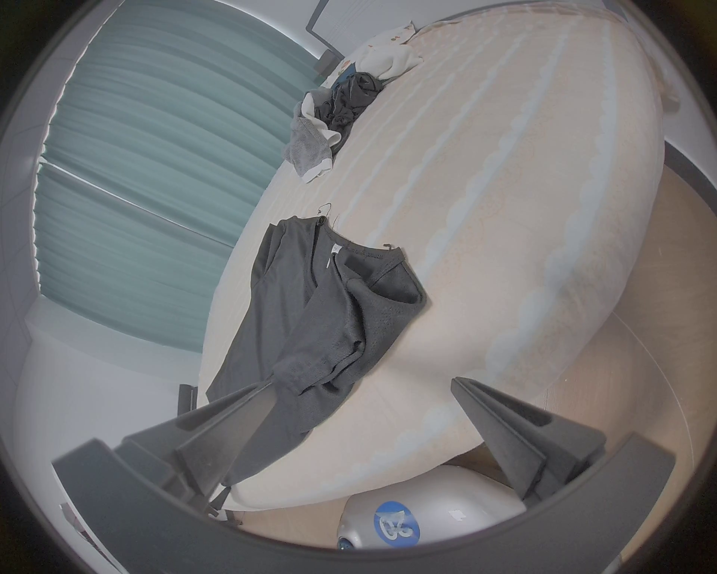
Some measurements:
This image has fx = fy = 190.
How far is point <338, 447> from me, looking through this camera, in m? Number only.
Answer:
0.135
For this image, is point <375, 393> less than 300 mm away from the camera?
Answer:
Yep.
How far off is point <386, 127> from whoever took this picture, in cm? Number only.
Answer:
26.2
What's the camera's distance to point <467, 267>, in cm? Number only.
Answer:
11.5
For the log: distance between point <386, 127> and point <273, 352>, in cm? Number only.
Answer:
39.6
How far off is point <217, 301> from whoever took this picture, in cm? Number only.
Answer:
103.6
